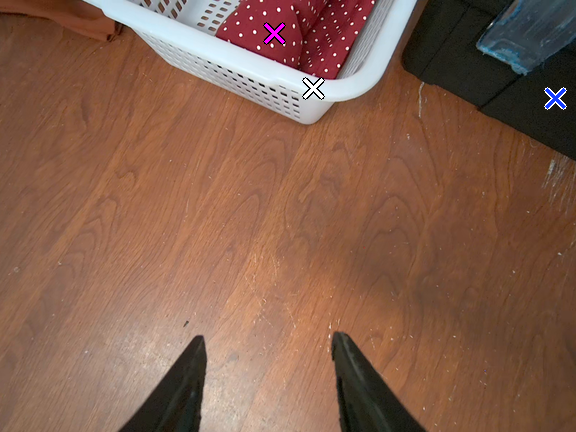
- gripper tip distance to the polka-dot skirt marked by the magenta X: 242 millimetres
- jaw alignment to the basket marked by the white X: 22 millimetres right, 86 millimetres up
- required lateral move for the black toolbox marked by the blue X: right
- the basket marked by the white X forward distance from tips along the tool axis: 114 millimetres
